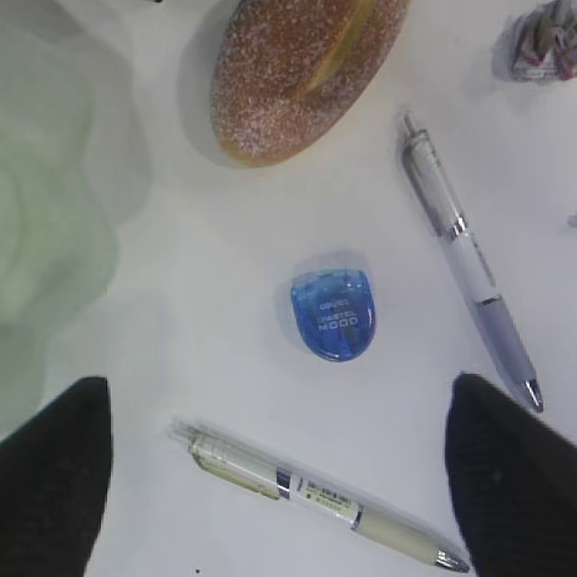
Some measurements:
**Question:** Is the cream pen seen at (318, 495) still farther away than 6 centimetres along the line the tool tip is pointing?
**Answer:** Yes

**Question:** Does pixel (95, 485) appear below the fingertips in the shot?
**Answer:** Yes.

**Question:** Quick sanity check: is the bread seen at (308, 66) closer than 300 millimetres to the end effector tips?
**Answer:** Yes

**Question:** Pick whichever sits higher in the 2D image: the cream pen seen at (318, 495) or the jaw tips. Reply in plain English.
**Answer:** The jaw tips are higher in the 2D image.

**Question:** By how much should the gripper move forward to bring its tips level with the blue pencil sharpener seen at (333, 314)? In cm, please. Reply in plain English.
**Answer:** Projected onto the approach axis, the distance from the fingertips to the blue pencil sharpener seen at (333, 314) comes to 14.5 centimetres.

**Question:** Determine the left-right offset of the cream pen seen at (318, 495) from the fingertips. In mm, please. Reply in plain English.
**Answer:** I need to move sideways to line up with the cream pen seen at (318, 495), and the move is 20 millimetres right.

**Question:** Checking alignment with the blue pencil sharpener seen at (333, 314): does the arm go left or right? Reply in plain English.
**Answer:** From the hand's current position, the blue pencil sharpener seen at (333, 314) is to the right.

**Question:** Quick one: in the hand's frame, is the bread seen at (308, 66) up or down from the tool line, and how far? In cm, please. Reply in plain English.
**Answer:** The gripper's vertical error to the bread seen at (308, 66), expressed in its own frame, is 5.6 centimetres up.

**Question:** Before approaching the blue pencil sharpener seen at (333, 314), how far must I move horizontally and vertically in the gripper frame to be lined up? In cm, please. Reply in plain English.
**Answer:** Aligning the claw with the blue pencil sharpener seen at (333, 314) in the end effector's frame takes 2.6 centimetres right and 4.9 centimetres down.

